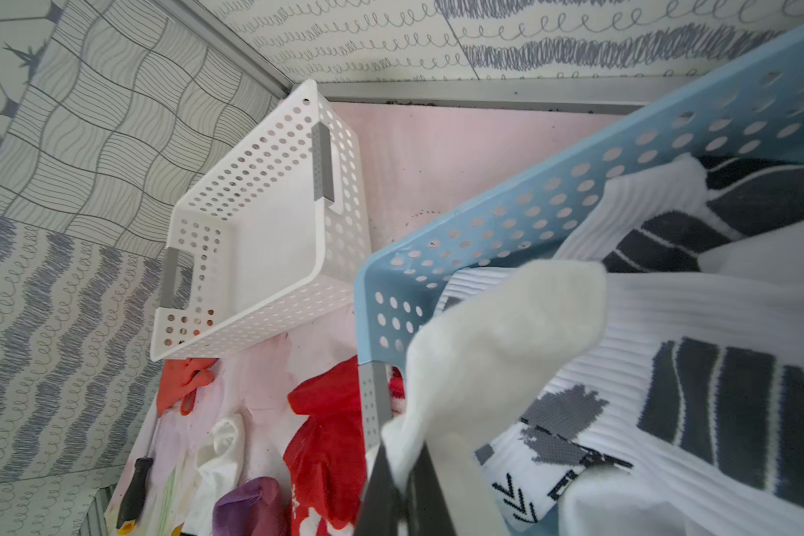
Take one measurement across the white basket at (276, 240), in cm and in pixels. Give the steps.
True size ≈ 32.1 cm
Edge pixels: (152, 357), (360, 159)
Size in pixels = √((360 - 152)² + (357 - 159)²) = 287 px
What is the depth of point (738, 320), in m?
0.118
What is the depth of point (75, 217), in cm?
45.4
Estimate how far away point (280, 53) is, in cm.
49.3
